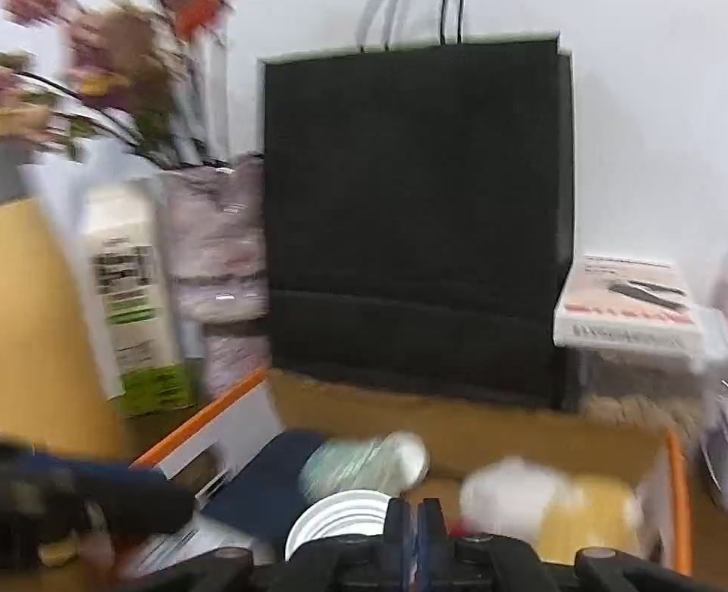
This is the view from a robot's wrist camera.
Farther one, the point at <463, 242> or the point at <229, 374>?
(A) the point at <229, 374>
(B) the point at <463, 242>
A
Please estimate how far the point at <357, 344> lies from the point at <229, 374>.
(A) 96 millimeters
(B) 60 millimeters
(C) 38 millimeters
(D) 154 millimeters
D
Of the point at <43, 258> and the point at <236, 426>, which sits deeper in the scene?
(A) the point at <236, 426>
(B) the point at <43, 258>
A
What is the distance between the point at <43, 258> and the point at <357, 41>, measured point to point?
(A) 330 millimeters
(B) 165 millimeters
A
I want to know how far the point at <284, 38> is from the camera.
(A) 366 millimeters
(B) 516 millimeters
B
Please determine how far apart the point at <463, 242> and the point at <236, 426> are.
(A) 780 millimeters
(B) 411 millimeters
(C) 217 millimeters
C
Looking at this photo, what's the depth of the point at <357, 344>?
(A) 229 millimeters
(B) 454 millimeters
B
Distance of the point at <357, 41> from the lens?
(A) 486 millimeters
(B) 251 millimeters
A
